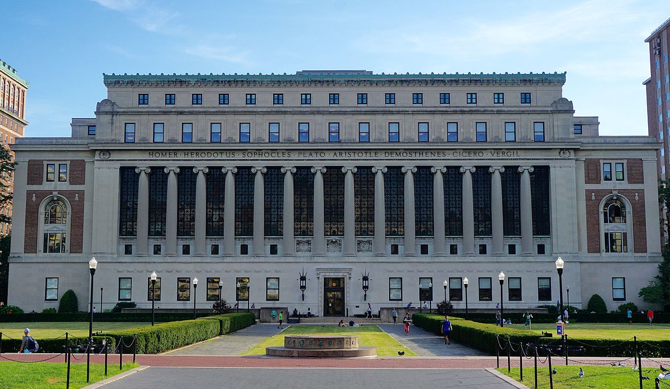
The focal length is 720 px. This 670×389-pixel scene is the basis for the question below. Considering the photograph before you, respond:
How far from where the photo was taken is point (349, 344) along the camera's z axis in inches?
1444

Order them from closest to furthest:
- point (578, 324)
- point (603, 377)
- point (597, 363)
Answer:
point (603, 377) → point (597, 363) → point (578, 324)

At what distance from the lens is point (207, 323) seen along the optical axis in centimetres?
4997

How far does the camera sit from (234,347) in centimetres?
4344

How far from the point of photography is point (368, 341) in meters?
47.6

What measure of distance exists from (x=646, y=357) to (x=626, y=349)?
0.97m

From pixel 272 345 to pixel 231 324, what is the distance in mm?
13789

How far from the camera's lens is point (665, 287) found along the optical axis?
78188mm

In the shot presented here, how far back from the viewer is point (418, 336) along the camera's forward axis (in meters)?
53.2

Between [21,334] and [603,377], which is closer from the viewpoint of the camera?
[603,377]

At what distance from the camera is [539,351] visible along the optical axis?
34719 millimetres

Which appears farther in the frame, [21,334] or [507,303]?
[507,303]

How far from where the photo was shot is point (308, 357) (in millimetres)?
35938

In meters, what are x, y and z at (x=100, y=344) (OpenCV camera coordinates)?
(-11.60, 7.44, 35.75)

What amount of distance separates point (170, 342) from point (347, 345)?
10919mm

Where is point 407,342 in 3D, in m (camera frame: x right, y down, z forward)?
(4.78, 9.75, 47.38)

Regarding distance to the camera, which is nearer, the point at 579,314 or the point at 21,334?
the point at 21,334

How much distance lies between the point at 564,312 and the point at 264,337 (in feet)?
96.0

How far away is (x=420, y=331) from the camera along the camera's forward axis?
197 feet

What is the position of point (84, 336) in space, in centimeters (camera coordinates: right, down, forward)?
(-1574, 889, 4525)

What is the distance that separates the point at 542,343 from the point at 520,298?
4569 cm

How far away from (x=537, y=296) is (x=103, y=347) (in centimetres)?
5575

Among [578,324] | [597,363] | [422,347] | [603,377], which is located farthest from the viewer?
[578,324]
